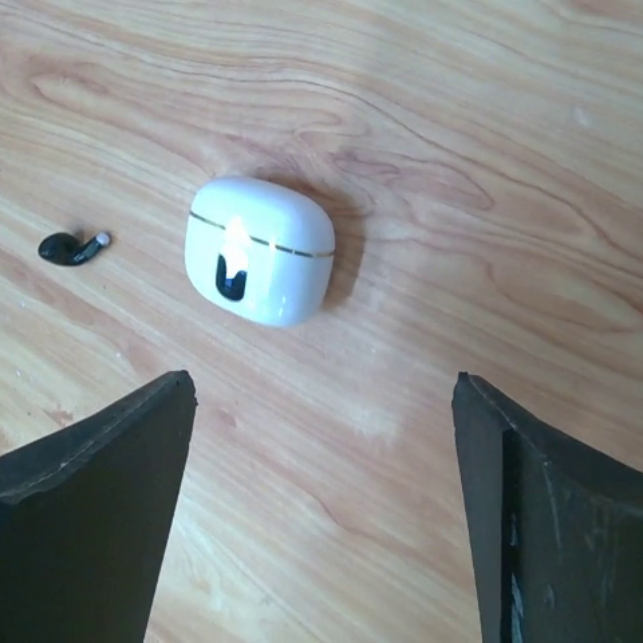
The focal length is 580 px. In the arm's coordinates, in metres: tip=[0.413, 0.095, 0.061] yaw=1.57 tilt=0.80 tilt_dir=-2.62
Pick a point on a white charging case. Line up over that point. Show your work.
White charging case: at (259, 228)
Spot straight below the gripper: (388, 345)
Error right in the image ≈ -0.033 m
Error up in the image ≈ 0.039 m
Image right, in the arm's axes = (cos(yaw), sin(yaw)) = (cos(1.57), sin(1.57)) = (0.001, 1.000)
Image up, in the arm's axes = (-sin(yaw), cos(yaw)) = (-1.000, 0.001)
Move = error right × image right + error up × image up = -0.033 × (0.001, 1.000) + 0.039 × (-1.000, 0.001) = (-0.039, -0.033) m
New position = tip + move = (0.413, 0.095) + (-0.039, -0.033) = (0.374, 0.062) m
Distance to move = √((-0.039)² + (-0.033)²) = 0.051 m
Lined up already (within 0.02 m)? 0.051 ≥ 0.02, so no
